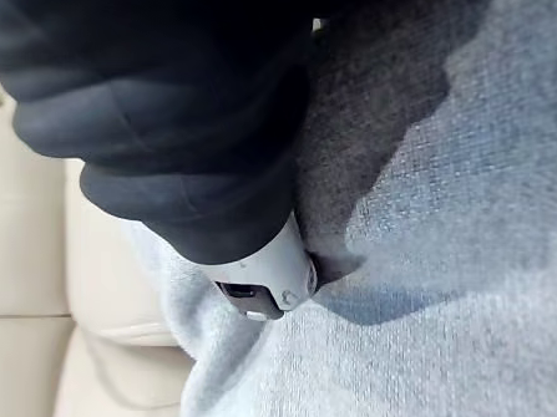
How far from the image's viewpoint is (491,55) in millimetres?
77

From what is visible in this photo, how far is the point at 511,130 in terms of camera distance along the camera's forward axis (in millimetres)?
78

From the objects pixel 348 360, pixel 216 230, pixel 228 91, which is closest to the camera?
pixel 228 91

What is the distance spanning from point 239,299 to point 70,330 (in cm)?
78.0

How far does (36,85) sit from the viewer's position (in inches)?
2.16

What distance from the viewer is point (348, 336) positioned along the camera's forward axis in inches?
4.29

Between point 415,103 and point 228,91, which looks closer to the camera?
point 228,91

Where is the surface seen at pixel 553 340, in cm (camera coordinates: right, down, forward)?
(5.8, 2.8, 7.8)

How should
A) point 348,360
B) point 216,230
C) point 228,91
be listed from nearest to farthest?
point 228,91 < point 216,230 < point 348,360

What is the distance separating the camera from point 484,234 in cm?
8.4

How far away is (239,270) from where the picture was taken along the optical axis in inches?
3.66

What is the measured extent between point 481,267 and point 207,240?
2.47 inches

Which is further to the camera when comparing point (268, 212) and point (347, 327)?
point (347, 327)

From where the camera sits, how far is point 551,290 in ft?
0.260

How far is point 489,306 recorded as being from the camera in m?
0.087

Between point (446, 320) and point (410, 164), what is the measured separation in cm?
4.0

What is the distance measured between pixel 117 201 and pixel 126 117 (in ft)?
0.076

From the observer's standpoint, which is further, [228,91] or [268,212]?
[268,212]

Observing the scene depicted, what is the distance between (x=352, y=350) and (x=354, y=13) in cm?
8.8

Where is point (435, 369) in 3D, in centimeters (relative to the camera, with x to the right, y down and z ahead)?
(3.9, 4.0, 9.3)

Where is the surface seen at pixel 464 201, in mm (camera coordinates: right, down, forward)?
(41, -2, 84)

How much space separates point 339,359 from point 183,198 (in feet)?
0.225

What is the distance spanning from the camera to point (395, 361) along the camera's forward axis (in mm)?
99
